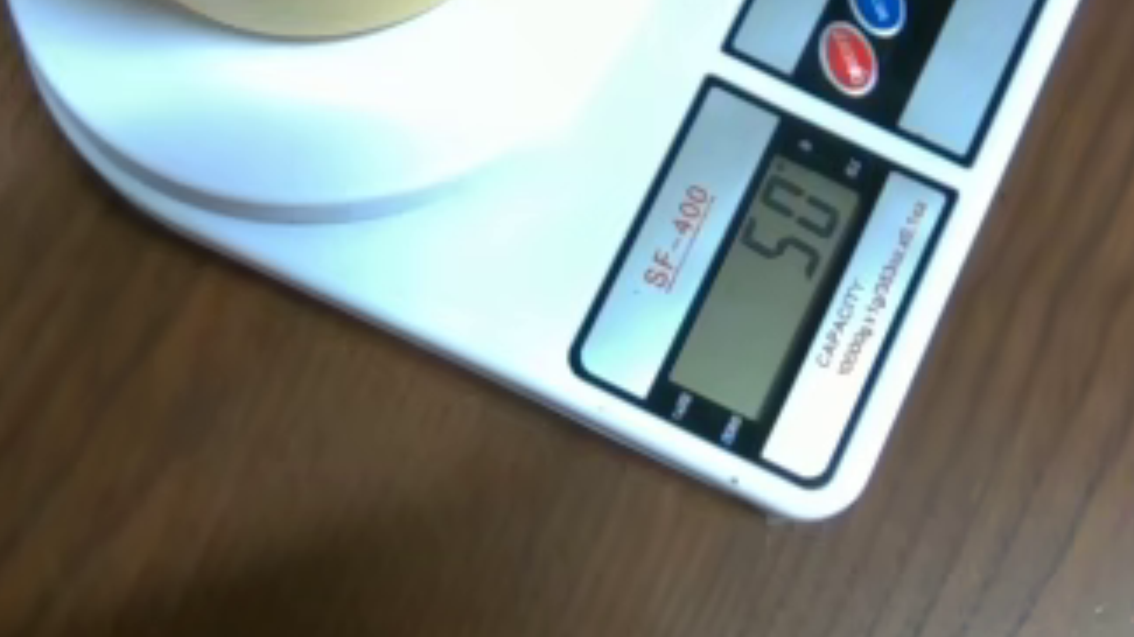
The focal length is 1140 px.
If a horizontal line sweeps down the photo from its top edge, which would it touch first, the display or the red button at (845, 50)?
the red button
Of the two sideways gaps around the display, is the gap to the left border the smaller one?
no
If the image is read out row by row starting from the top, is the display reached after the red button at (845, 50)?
yes
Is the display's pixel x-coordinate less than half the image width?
no
